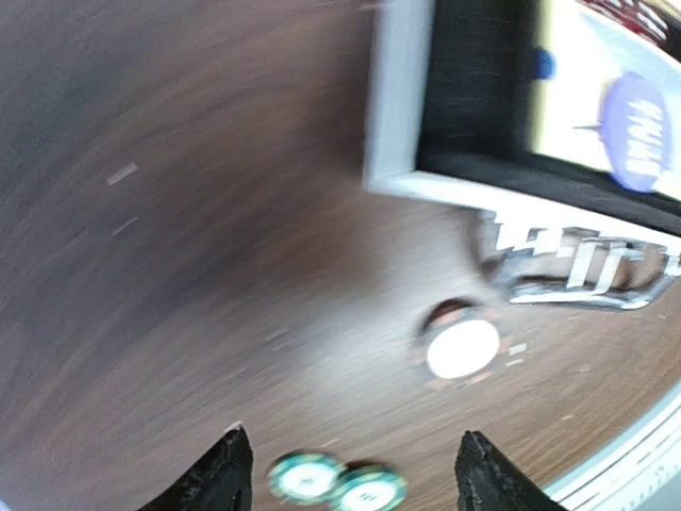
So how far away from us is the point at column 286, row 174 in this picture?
130 millimetres
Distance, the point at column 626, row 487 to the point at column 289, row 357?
303 millimetres
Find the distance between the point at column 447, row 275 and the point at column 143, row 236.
129 millimetres
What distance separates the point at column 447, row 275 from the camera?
144 millimetres
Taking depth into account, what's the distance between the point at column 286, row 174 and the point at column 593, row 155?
117 millimetres
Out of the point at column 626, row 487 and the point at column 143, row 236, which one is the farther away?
The point at column 626, row 487
